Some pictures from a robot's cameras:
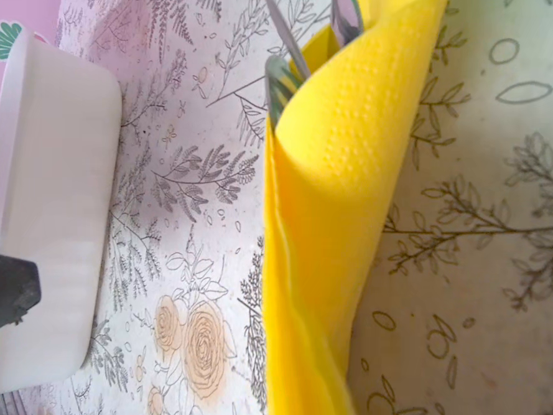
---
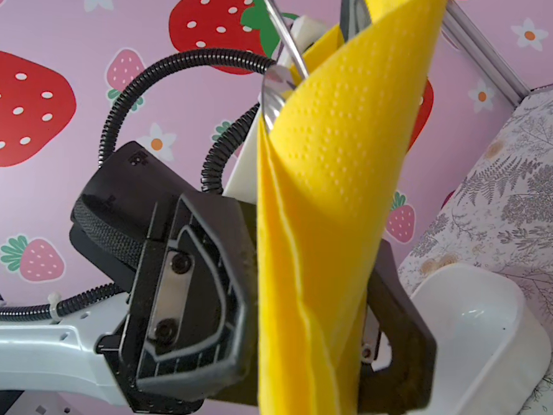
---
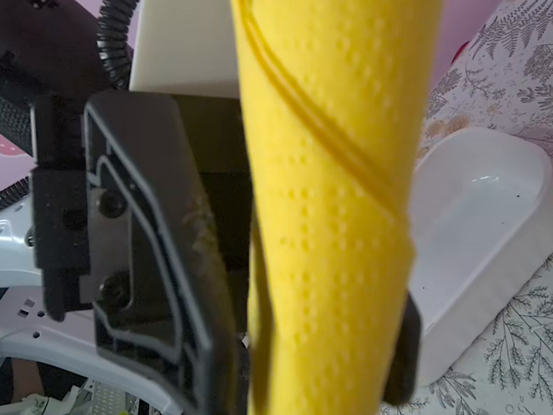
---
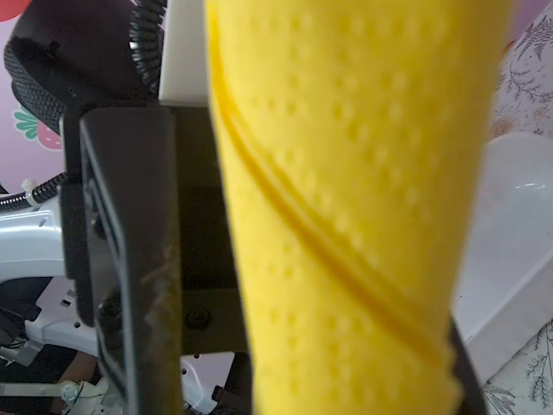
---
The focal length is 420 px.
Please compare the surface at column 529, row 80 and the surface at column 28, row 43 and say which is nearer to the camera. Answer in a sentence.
Of the two, the surface at column 529, row 80 and the surface at column 28, row 43, the one nearest the camera is the surface at column 28, row 43.

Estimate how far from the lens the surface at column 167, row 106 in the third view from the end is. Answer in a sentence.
The surface at column 167, row 106 in the third view from the end lies at roughly 70.5 centimeters from the camera.

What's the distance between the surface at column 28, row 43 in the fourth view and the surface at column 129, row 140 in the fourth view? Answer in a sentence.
Going straight from the surface at column 28, row 43 in the fourth view to the surface at column 129, row 140 in the fourth view covers 11.5 centimeters.

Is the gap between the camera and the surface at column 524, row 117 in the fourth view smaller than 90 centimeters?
yes

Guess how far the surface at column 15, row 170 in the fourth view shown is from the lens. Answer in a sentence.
Along the camera's viewing axis, the surface at column 15, row 170 in the fourth view shown is 66.2 centimeters out.

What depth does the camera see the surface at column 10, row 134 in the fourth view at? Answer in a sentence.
Seen from the camera, the surface at column 10, row 134 in the fourth view lies at a depth of 64.4 centimeters.

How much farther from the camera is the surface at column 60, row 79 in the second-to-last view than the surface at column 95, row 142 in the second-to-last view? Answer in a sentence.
Subtracting the depth of the surface at column 95, row 142 in the second-to-last view from that of the surface at column 60, row 79 in the second-to-last view gives 7.8 centimeters.

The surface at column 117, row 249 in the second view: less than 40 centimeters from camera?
yes

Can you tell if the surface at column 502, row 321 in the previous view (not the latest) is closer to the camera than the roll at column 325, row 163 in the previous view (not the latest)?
no

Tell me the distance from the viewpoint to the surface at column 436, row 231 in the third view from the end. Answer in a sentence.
Looking through the camera, the surface at column 436, row 231 in the third view from the end is about 69.3 centimeters away.

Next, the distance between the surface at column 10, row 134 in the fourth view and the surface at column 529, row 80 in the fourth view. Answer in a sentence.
The Euclidean distance from the surface at column 10, row 134 in the fourth view to the surface at column 529, row 80 in the fourth view measures 74.4 centimeters.

